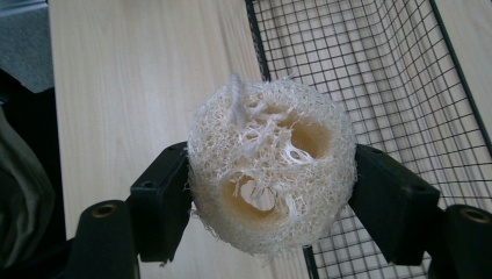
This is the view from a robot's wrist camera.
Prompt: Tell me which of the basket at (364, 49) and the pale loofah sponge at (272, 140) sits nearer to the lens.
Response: pale loofah sponge

